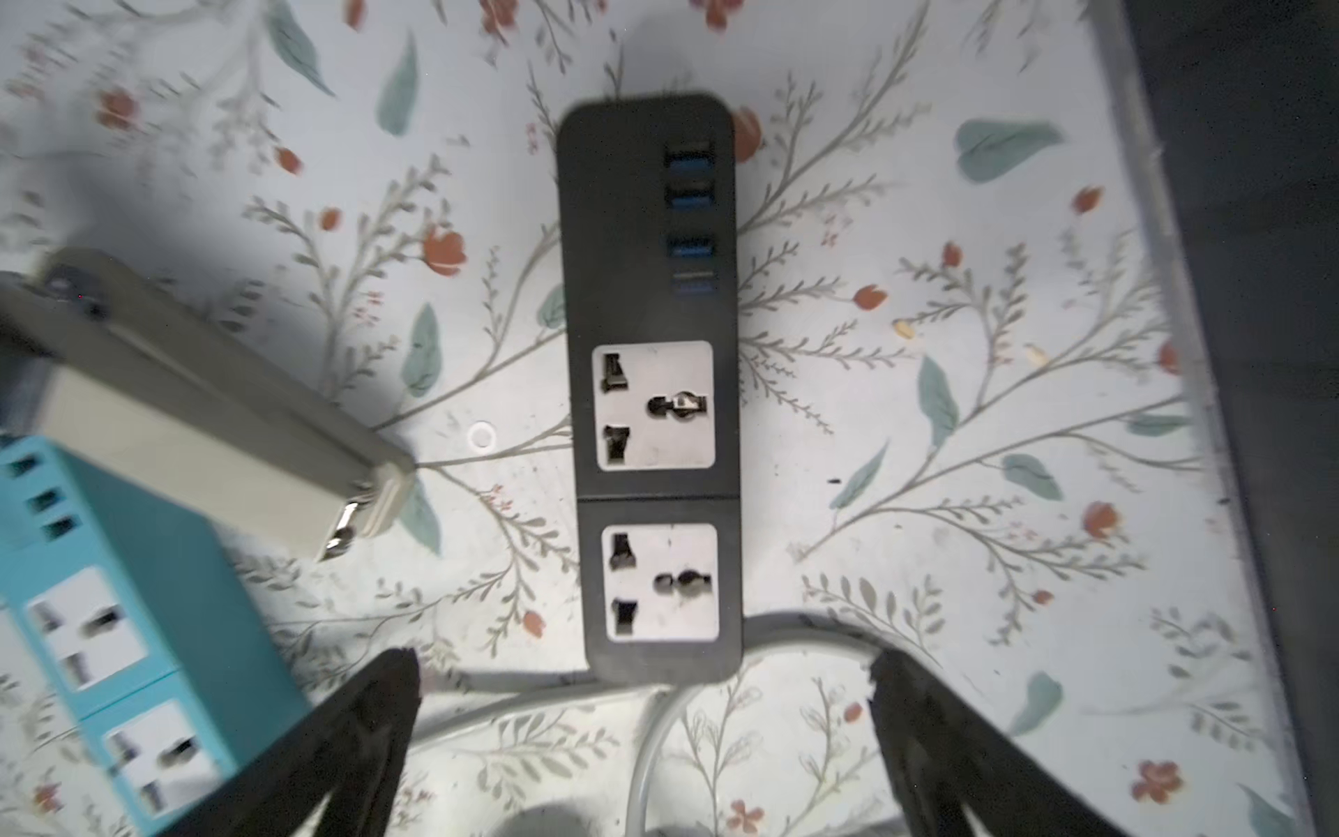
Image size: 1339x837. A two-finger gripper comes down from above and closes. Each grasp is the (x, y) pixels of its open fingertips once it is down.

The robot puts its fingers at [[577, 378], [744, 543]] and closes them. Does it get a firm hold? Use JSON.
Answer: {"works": false, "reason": "finger_hits_object"}

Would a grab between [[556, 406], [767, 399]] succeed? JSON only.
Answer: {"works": true}

